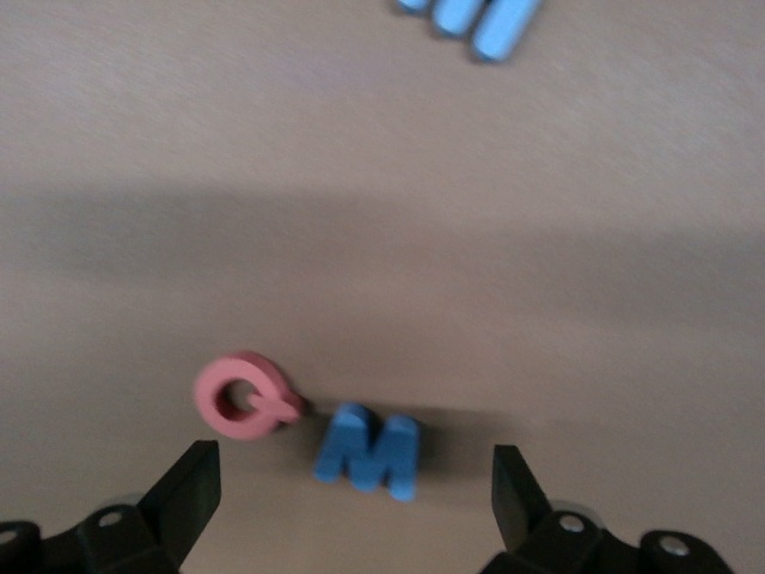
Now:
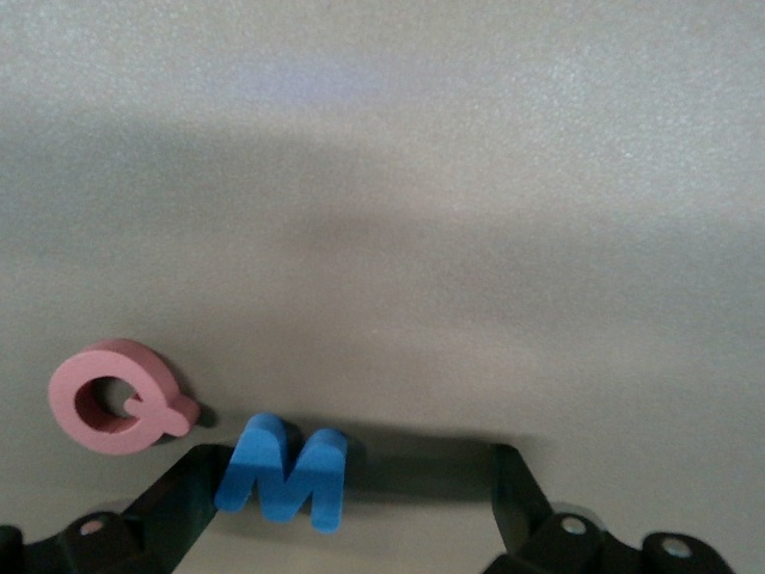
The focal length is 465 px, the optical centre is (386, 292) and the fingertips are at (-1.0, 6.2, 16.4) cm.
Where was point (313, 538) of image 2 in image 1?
[394, 505]
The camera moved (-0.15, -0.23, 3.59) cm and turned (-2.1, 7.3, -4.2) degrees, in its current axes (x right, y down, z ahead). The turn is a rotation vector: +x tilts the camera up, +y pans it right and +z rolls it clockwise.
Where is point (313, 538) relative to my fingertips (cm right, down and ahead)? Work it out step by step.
Match in image 1: (394, 505)
Lens distortion: small
With the camera's turn undone = (394, 505) rotated by (2.1, -7.3, 4.2) degrees = (320, 484)
Shift in y = 484 - 538 = -54 px
Pixels from centre = 484 - 292 = 192 px
Depth = (focal length · move down - pixels from centre · move ahead) / shift = (465 · (-0.23) - 192 · 3.59) / (-54) = (-106.95 - 689.28) / (-54) = -796.23 / (-54) = 14.7 cm
Right of the camera = (x - centre x) · depth / focal length = (313 - 386) · 14.7 / 465 = -2.3 cm
Down from the camera = (y - centre y) · depth / focal length = (538 - 292) · 14.7 / 465 = 7.8 cm
From the fingertips = (right, down, depth) - fingertips = (-2.3, 7.8, 14.7) - (-1.0, 6.2, 16.4) = (-1.3, 1.6, -1.7) cm
Between the fingers? maybe
